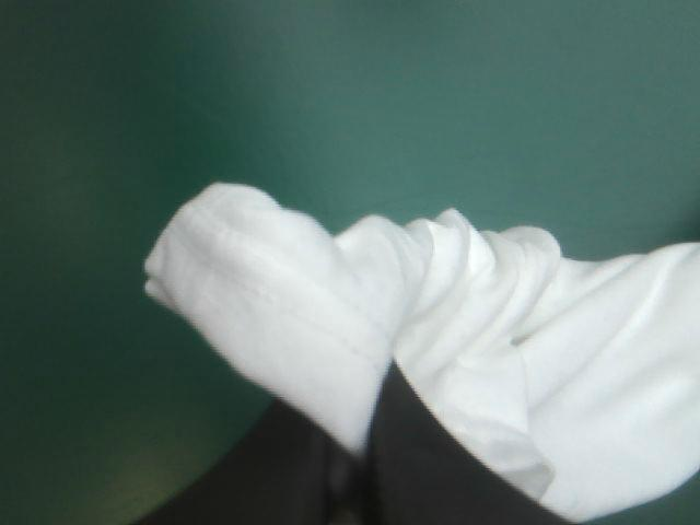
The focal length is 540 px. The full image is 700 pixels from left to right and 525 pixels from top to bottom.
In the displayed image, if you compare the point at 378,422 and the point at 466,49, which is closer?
the point at 378,422

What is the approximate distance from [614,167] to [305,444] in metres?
0.297

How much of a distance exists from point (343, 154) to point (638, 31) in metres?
0.192

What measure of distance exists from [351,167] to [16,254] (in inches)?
8.14

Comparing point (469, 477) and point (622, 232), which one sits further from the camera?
point (622, 232)

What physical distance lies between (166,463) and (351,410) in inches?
9.90

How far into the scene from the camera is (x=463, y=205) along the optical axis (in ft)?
1.040

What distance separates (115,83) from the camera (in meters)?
0.342

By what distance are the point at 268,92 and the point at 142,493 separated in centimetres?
24.1

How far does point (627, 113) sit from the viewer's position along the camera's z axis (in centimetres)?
32.1

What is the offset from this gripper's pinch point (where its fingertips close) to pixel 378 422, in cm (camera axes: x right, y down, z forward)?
(0.4, -0.3, -3.7)

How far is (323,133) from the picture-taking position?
32.9 centimetres

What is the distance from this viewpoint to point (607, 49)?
328mm

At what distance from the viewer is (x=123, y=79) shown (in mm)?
342

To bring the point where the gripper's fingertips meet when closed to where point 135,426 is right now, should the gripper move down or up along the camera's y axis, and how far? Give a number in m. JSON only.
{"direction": "down", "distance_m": 0.075}

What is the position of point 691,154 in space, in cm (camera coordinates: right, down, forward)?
(19.9, -4.7, 31.5)

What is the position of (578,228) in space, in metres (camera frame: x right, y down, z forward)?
(0.133, -0.004, 0.311)

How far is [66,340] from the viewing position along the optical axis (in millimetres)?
316

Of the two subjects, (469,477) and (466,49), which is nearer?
(469,477)

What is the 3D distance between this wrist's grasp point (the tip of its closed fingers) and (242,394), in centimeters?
20.3

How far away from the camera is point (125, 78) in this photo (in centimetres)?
34.2

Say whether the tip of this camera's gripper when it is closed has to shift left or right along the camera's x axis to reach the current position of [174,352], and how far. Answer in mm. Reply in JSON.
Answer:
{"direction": "left", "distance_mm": 99}

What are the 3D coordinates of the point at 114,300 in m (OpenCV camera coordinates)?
(-0.135, 0.038, 0.318)

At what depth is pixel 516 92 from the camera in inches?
12.86

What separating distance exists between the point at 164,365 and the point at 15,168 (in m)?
0.155
